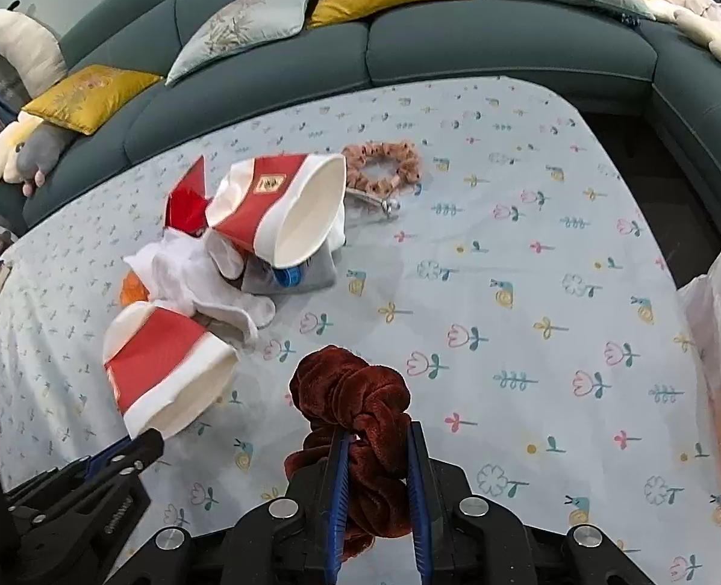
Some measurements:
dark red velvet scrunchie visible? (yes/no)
yes
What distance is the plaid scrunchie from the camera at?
I can't see the plaid scrunchie here.
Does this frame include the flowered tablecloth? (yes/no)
yes
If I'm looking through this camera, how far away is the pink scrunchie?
It's 32.2 cm away.
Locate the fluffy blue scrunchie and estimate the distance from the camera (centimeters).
This image doesn't seem to have a fluffy blue scrunchie in it.
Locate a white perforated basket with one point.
I don't see a white perforated basket.
